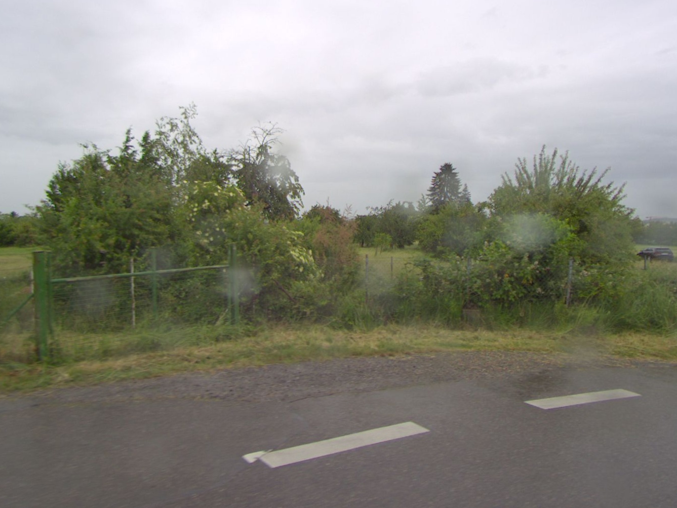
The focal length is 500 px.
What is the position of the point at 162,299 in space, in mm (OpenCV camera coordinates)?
(-3913, 968, 10753)

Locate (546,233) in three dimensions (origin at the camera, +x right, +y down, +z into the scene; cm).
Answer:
(411, -39, 1037)

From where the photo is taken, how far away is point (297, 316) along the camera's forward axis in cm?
1023

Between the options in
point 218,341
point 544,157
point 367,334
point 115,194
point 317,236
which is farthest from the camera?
point 544,157

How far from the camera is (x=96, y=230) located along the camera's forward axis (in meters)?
10.2

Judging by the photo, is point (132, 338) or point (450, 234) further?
point (450, 234)

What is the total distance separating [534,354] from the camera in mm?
7714

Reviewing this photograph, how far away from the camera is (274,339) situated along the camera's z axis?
759cm

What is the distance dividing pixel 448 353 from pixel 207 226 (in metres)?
10.0

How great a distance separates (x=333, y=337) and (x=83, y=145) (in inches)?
656

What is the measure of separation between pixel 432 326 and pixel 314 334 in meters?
2.53

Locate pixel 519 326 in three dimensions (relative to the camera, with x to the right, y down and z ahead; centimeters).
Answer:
(336, 131, 965)

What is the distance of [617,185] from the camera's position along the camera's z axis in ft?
89.6

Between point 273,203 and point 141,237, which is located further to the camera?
point 273,203

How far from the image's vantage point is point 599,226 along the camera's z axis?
63.4 ft

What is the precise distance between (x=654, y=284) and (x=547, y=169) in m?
18.6

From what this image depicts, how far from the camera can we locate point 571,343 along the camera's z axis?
8408 millimetres

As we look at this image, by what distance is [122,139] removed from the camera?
2040 cm

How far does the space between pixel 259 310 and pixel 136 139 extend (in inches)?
587

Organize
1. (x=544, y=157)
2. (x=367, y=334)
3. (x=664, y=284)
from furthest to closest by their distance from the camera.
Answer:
(x=544, y=157)
(x=664, y=284)
(x=367, y=334)

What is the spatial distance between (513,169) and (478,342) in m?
24.4

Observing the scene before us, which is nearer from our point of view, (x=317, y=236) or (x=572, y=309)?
(x=572, y=309)

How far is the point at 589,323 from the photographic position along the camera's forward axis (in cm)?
953
